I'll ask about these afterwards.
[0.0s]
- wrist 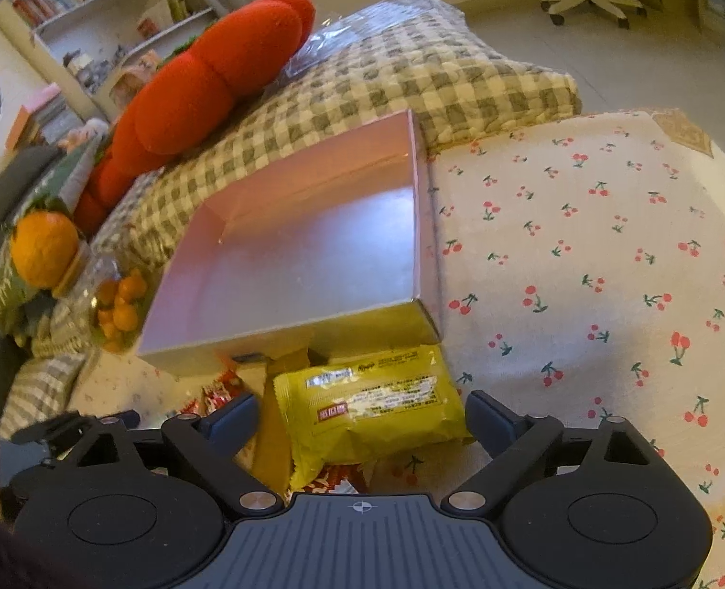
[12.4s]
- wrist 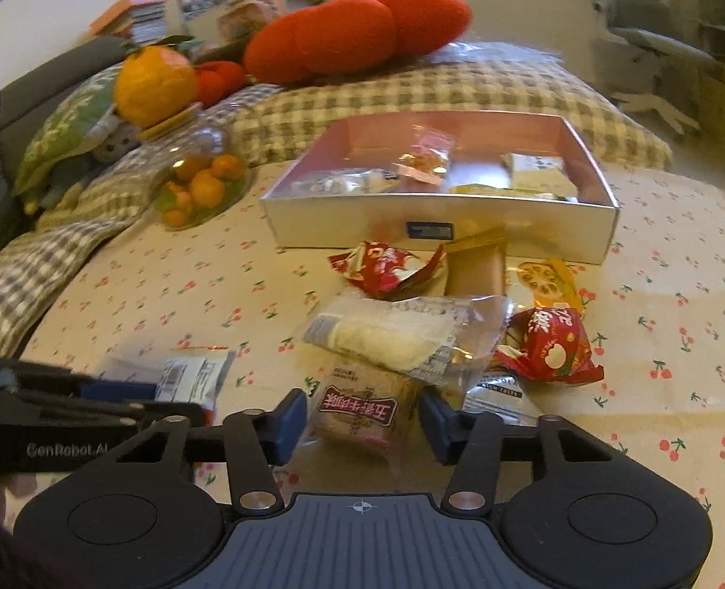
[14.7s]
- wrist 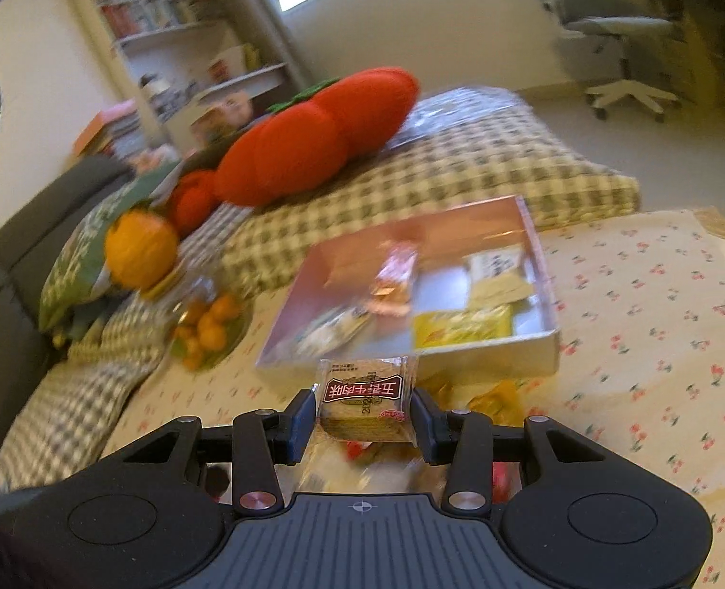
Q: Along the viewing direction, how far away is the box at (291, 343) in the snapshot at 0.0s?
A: 20.3 centimetres
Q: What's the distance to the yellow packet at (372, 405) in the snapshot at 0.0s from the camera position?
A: 15.3 centimetres
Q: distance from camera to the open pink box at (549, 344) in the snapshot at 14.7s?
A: 20.8 centimetres
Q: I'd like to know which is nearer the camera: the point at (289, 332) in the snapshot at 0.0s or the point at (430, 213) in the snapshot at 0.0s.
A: the point at (289, 332) in the snapshot at 0.0s
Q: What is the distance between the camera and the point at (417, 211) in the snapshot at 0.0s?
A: 19.7 centimetres
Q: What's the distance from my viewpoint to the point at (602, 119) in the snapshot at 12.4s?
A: 30.0 centimetres
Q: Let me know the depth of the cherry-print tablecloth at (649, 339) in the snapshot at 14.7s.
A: 20.3 centimetres
